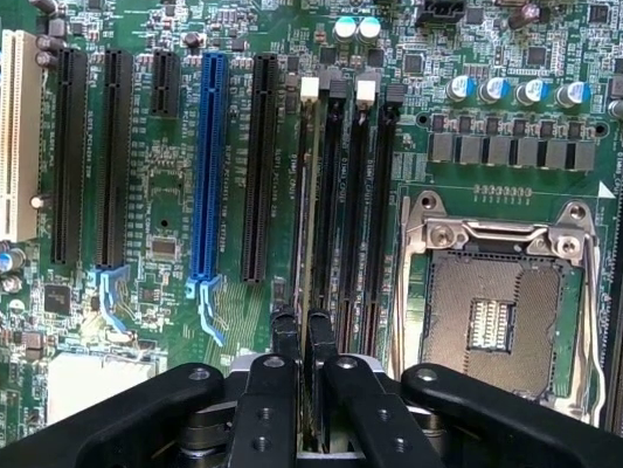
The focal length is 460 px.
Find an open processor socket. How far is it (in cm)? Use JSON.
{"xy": [491, 309], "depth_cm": 18.0}
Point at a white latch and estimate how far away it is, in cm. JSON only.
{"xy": [309, 88], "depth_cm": 16.8}
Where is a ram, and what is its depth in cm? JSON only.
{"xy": [313, 202], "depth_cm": 18.4}
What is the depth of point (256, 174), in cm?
18.3
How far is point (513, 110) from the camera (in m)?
0.177
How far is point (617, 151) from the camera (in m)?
0.173
